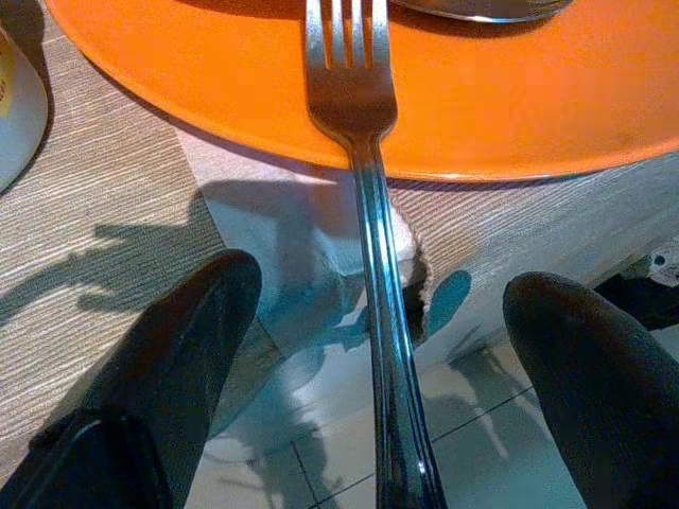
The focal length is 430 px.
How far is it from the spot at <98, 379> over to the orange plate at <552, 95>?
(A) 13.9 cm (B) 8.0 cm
A

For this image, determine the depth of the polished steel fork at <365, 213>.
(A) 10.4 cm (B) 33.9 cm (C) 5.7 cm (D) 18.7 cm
A

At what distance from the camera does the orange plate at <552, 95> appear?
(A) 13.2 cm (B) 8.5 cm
A

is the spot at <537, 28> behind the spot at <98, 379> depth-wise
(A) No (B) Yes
B

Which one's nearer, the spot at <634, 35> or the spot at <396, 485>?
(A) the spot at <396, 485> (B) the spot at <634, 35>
A

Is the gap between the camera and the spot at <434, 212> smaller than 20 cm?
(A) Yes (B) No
A

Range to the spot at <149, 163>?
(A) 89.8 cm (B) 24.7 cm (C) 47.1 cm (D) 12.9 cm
D

